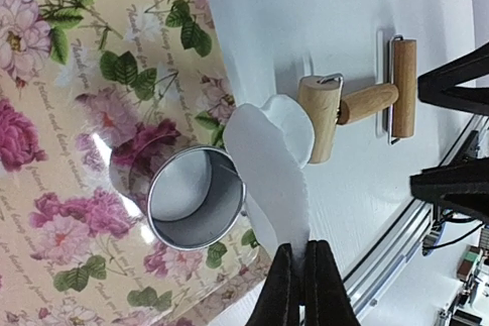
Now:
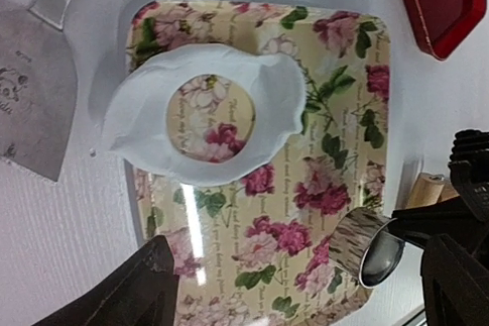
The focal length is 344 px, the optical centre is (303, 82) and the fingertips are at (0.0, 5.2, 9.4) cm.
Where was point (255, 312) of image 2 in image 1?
[109, 315]
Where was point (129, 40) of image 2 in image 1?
out of view
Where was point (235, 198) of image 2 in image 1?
out of view
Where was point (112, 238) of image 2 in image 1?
out of view
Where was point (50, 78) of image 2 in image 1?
out of view
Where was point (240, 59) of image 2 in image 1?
out of view
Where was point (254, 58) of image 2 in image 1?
out of view
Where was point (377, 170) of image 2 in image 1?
[217, 87]
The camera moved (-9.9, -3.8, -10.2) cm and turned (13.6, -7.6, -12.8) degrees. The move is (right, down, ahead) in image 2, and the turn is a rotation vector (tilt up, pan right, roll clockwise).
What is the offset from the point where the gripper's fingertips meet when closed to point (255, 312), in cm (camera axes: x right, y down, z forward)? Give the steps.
In image 1: (109, 315)
Lens distortion: too large to triangulate
Depth by eye ≈ 24.4 cm
Right of the camera ≈ -4.0 cm
Down from the camera ≈ 19.4 cm
From the fingertips = (right, down, depth) - fingertips = (-4.0, 19.4, 24.4) - (0.0, 5.2, 9.4) = (-4.0, 14.2, 15.0) cm
Would the fingertips close on that exact spot? no
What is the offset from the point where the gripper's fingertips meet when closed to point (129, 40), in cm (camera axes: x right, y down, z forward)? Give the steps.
In image 1: out of view, so can't triangulate
Depth by eye ≈ 17.0 cm
Right of the camera ≈ -9.5 cm
Down from the camera ≈ -2.2 cm
From the fingertips = (right, down, depth) - fingertips = (-9.5, -2.2, 17.0) - (0.0, 5.2, 9.4) = (-9.5, -7.4, 7.6) cm
Would the fingertips close on that exact spot? no
